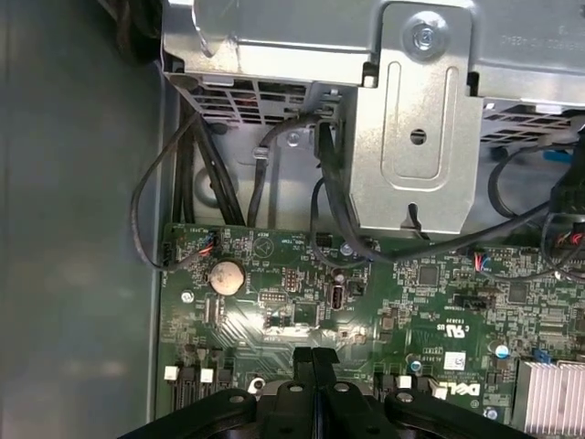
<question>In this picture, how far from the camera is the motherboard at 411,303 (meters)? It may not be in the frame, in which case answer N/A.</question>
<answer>0.225 m.</answer>
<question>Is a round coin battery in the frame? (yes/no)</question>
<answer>Yes.</answer>
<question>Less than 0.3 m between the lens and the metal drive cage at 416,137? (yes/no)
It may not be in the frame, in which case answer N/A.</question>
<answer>Yes.</answer>
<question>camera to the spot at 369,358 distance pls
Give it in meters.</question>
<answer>0.227 m.</answer>
